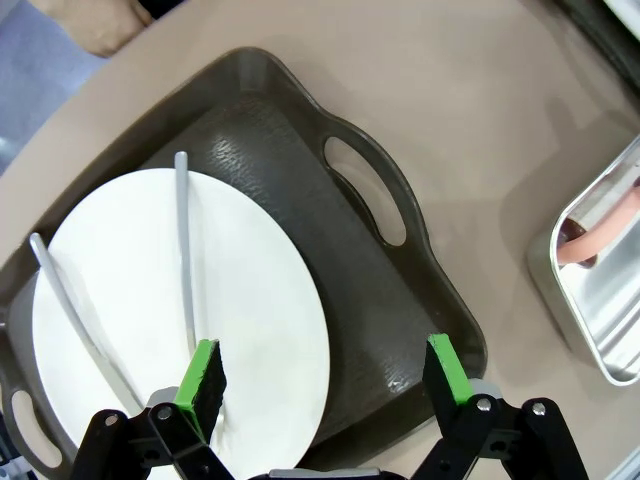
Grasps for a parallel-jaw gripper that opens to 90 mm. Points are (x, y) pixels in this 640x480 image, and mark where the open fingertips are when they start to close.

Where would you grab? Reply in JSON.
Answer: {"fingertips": [[47, 292], [67, 271]]}

